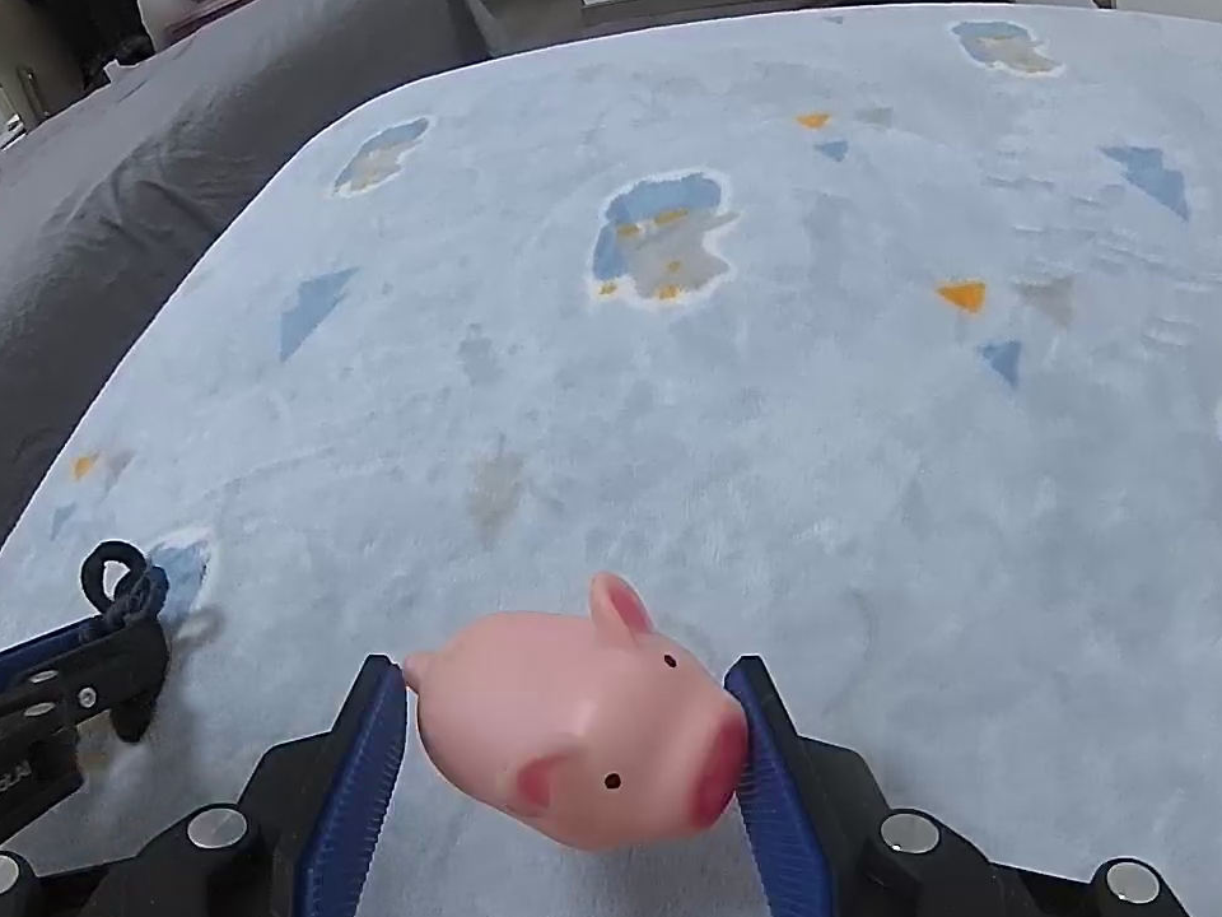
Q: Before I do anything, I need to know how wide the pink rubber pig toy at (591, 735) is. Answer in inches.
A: It's about 1.6 in across.
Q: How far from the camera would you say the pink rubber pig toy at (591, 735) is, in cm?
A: Looks like 9.5 cm.
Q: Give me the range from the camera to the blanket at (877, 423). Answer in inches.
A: Estimated at 7.3 in.
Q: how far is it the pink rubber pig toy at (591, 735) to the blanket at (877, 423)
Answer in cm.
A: My estimate is 12.9 cm.
